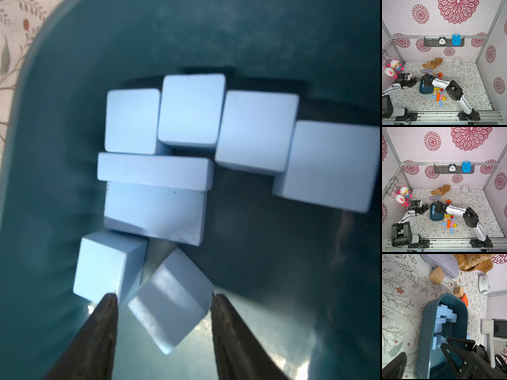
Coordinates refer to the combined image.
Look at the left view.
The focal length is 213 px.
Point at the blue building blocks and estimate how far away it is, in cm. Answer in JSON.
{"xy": [192, 112], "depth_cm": 10.0}
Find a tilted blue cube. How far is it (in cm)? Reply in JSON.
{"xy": [172, 316], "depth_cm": 10.0}
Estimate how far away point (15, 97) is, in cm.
9.0
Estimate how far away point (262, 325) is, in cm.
11.8
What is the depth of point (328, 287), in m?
0.107
